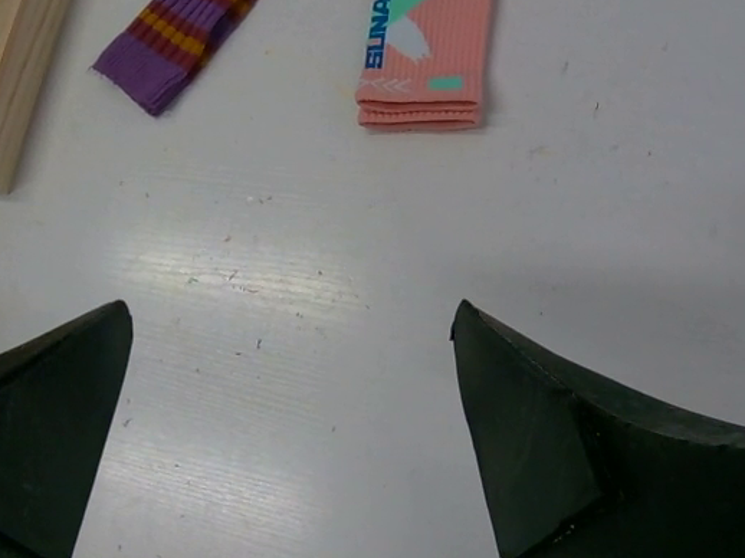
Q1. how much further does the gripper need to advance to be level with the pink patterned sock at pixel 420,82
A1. Along the tool axis, the pink patterned sock at pixel 420,82 sits beyond the tool tip by 24.4 cm.

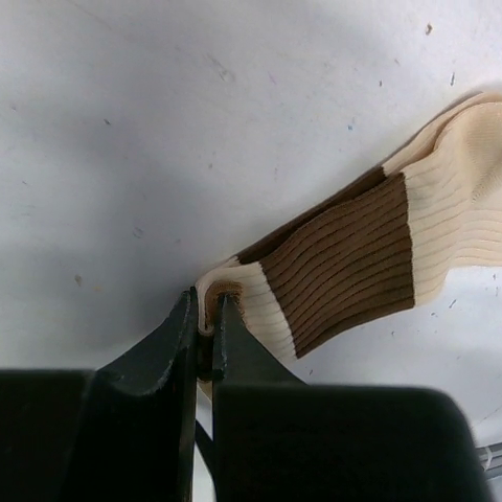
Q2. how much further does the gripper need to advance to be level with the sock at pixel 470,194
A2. Along the tool axis, the sock at pixel 470,194 sits beyond the tool tip by 5.4 cm.

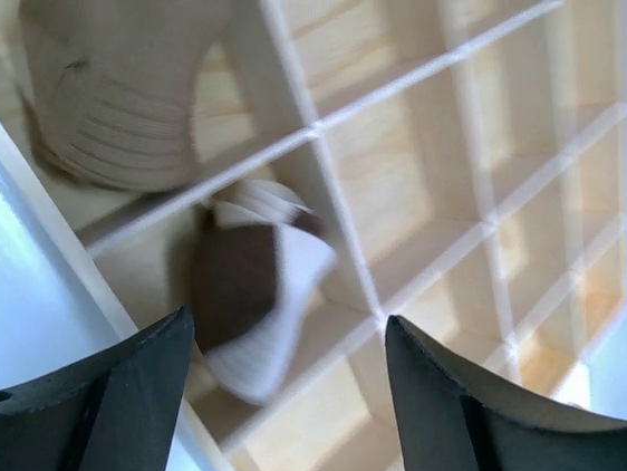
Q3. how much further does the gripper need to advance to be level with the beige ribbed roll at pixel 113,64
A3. Along the tool axis, the beige ribbed roll at pixel 113,64 sits beyond the tool tip by 5.2 cm.

